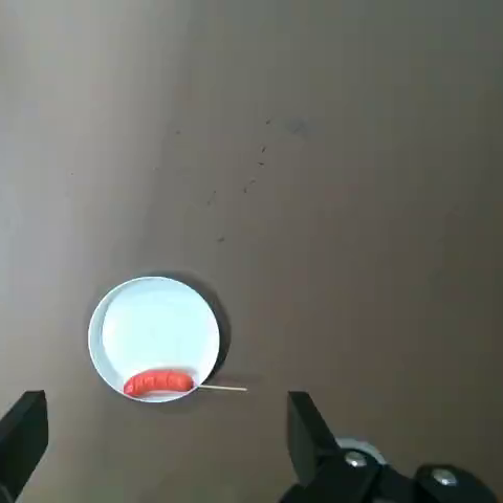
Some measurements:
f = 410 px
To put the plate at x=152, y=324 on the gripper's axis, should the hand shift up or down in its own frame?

down

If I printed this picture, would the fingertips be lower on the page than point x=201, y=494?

no

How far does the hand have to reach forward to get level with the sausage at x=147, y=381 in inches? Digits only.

16

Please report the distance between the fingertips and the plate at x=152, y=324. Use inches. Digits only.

17

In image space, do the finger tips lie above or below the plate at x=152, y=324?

below

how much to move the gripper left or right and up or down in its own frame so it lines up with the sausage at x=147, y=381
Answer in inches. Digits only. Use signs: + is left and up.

2, -7

